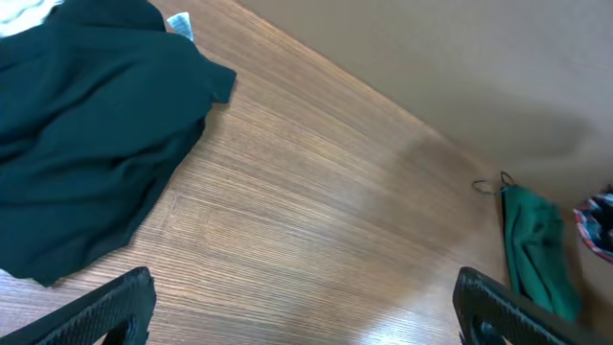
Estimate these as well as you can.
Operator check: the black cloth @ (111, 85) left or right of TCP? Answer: left
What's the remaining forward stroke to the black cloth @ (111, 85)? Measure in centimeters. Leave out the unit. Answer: 19
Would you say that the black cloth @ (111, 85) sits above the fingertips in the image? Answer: yes
